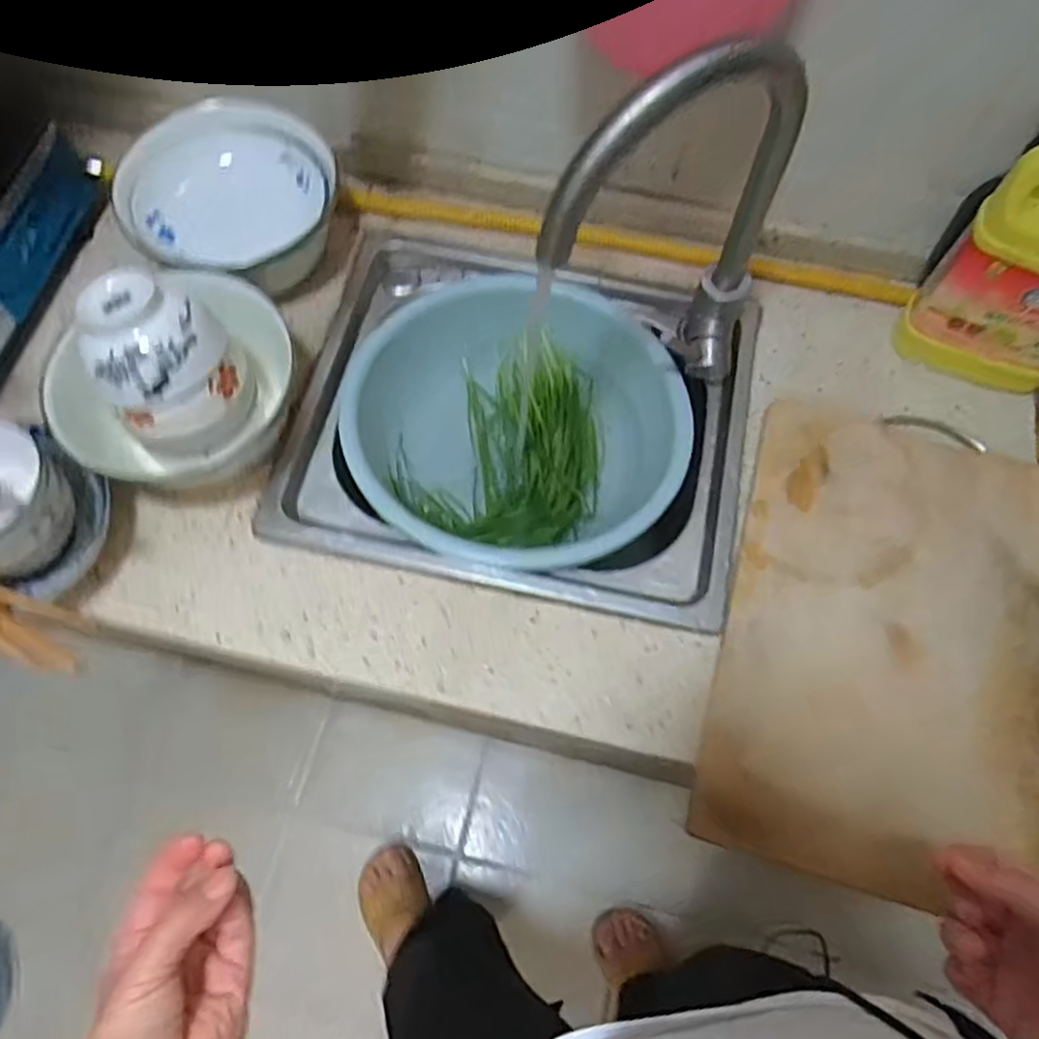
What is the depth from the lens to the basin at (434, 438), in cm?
75.1
